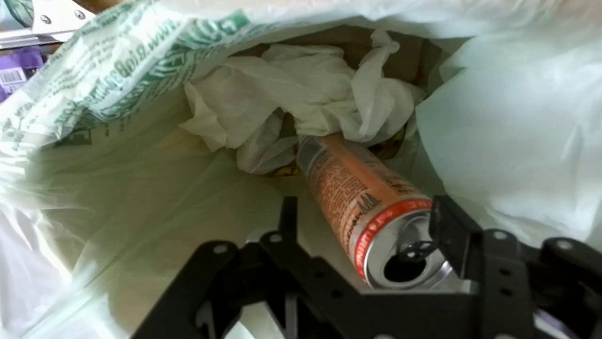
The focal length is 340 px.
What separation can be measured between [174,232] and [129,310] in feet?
0.17

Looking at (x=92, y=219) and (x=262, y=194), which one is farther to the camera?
(x=262, y=194)

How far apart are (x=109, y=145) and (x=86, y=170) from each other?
1.8 centimetres

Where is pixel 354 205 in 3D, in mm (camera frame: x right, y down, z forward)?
(27, 18, 184)

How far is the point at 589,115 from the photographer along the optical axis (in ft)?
0.39

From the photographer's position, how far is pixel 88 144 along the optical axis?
0.597 feet

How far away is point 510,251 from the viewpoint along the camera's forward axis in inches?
4.39

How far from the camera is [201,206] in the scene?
253mm

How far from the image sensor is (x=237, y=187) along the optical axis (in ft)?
0.97

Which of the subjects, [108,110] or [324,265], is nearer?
[324,265]

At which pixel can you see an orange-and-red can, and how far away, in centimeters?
[367, 203], 17.9 centimeters

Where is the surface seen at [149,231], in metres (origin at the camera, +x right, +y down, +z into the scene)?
(-0.093, 0.036, 0.210)

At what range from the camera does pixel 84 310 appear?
0.548ft

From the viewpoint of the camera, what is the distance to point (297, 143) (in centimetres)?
33.1

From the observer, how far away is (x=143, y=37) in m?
0.12

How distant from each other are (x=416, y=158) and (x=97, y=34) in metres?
0.23

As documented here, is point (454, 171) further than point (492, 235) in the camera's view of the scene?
Yes

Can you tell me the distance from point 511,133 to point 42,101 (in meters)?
0.20
